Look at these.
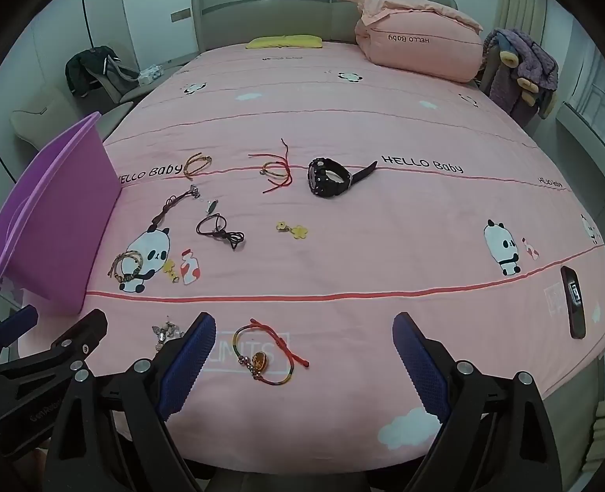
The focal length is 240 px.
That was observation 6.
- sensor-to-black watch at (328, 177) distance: 35 cm
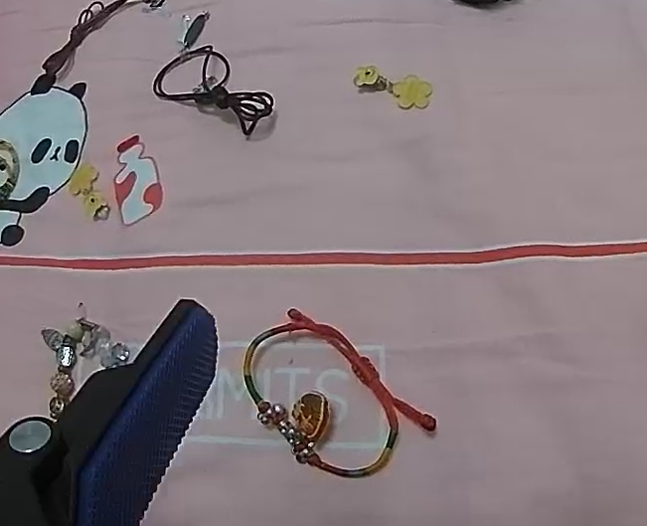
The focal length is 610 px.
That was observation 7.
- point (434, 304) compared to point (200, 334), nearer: point (200, 334)
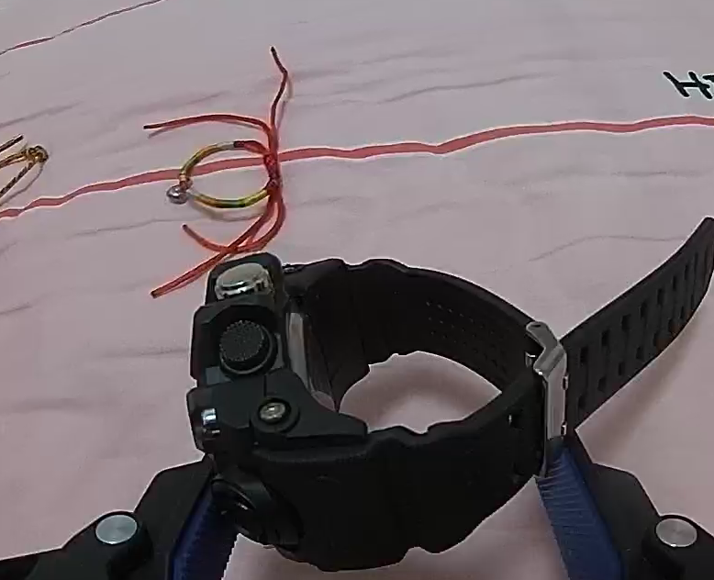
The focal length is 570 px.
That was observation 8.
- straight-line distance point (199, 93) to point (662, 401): 26 cm
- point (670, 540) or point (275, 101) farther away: point (275, 101)
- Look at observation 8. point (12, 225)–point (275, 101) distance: 15 cm
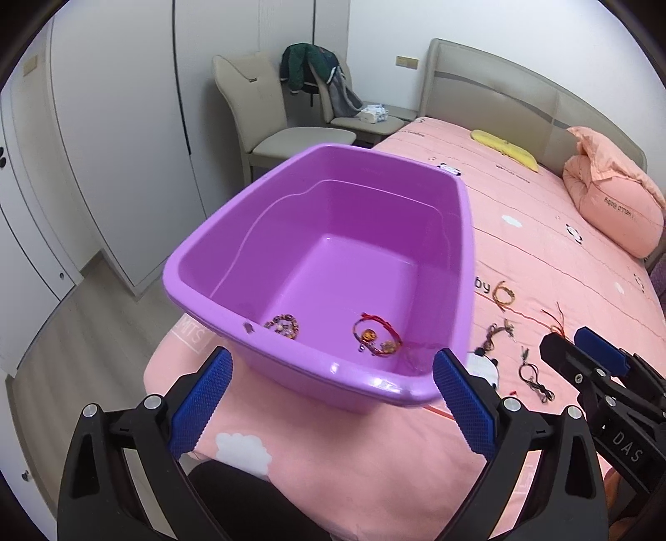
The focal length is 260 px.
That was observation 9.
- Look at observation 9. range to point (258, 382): 30 cm
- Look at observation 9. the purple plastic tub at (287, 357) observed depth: 14 cm
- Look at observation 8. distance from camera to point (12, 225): 25 cm
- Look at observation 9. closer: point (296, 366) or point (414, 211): point (296, 366)
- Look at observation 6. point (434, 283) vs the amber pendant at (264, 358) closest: the amber pendant at (264, 358)
